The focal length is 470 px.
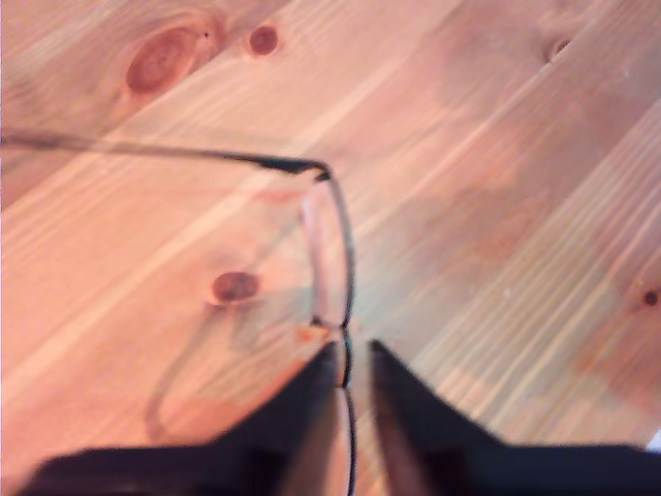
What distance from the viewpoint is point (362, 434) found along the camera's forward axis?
16.7 cm

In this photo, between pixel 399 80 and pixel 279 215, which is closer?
pixel 279 215

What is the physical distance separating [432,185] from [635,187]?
9.2cm

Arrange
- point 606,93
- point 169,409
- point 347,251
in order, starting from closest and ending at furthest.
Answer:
point 169,409 < point 347,251 < point 606,93

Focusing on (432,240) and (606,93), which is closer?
(432,240)

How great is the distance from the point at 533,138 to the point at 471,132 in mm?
28

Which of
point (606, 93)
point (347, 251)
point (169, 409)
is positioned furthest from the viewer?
point (606, 93)

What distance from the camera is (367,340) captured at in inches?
6.86

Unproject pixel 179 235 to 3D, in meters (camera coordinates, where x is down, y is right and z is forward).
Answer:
(-0.007, -0.059, 0.174)

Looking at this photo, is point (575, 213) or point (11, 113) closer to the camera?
point (11, 113)

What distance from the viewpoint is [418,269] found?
0.18 metres

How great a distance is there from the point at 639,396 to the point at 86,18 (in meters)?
0.27

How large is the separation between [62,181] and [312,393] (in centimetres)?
13.3

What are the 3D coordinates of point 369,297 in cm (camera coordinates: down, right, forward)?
(1.7, 1.2, 17.8)

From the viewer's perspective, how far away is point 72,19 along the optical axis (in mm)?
187

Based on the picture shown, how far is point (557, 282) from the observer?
19.0 centimetres

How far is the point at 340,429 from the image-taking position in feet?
0.55

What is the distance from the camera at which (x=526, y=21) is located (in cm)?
21.6

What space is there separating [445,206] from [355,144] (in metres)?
0.04

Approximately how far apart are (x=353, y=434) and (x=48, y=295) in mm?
118

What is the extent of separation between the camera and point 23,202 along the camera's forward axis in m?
0.17

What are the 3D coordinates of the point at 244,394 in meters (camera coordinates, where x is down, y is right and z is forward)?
(0.049, -0.033, 0.165)

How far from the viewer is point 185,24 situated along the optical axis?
0.19 meters
